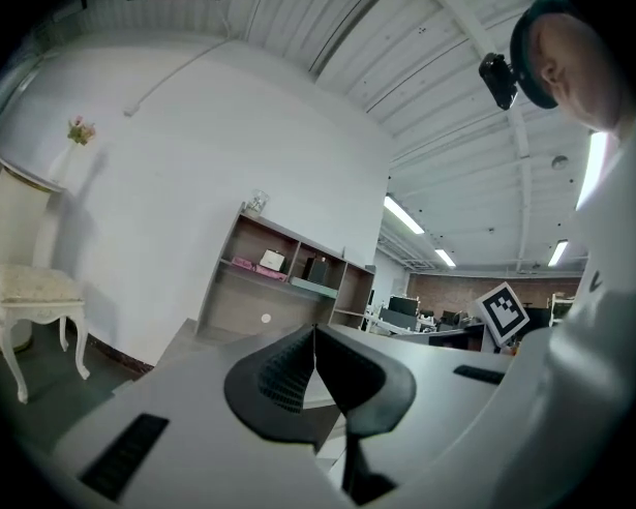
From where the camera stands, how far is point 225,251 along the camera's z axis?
0.69 meters

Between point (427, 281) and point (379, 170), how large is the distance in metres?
5.51

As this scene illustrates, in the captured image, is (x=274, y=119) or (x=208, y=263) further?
(x=274, y=119)

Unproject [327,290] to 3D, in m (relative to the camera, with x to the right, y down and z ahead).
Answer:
(0.046, 0.176, 0.758)

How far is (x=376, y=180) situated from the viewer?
48.91 inches

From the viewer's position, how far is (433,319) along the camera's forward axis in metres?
3.30

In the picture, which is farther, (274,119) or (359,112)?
(359,112)

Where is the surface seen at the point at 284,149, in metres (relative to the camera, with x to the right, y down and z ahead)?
(-0.200, -0.645, 0.832)

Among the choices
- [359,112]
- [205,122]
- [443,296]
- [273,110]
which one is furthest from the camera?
[443,296]

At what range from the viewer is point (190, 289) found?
1.958 feet

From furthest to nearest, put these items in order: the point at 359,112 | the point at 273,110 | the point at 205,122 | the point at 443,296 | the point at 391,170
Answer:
1. the point at 443,296
2. the point at 391,170
3. the point at 359,112
4. the point at 273,110
5. the point at 205,122

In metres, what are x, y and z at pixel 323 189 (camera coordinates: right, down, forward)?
(0.035, -0.418, 0.959)

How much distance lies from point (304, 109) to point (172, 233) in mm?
1199

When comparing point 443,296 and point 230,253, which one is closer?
point 230,253

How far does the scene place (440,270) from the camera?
15.422ft

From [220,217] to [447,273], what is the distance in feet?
20.53

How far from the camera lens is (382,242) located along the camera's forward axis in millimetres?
4321

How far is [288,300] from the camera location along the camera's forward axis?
835mm

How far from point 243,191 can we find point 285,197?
0.23m

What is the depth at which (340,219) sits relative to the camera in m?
1.02

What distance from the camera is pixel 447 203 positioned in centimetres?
212.9

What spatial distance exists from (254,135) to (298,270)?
848 mm

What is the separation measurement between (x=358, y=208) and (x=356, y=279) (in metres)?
0.52
